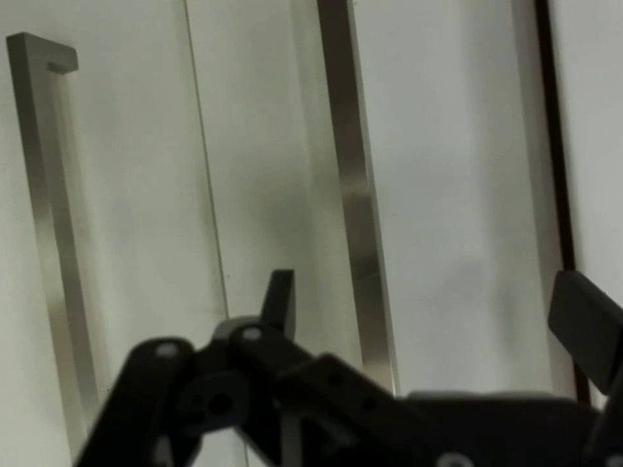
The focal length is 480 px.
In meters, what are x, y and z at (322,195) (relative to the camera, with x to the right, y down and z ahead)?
(0.005, -0.018, 0.229)

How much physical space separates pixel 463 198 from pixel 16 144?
261 mm

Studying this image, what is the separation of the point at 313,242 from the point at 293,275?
0.083 m

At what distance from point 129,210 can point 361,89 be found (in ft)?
0.492

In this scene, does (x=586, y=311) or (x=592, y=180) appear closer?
(x=586, y=311)

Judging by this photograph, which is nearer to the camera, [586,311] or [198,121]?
[586,311]

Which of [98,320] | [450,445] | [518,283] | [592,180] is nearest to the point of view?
[450,445]

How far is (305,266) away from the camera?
9.24 inches

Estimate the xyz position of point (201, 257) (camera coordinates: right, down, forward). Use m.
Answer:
(-0.058, 0.013, 0.257)

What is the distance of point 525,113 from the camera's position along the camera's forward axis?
0.193 meters

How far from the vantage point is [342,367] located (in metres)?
0.095

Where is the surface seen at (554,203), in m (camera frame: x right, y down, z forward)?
(0.100, -0.012, 0.192)

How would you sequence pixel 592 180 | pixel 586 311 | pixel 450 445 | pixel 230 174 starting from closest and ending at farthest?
1. pixel 450 445
2. pixel 586 311
3. pixel 592 180
4. pixel 230 174

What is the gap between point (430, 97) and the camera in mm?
207

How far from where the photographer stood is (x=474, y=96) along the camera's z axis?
200 mm

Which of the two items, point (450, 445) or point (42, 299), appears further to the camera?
point (42, 299)

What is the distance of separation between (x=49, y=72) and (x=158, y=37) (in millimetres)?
66

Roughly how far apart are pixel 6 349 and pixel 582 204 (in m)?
0.331

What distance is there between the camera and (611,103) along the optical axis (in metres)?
0.166

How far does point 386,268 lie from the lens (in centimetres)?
21.6

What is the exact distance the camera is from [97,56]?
271 millimetres

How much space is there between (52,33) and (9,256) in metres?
0.136

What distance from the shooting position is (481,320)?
0.205 meters
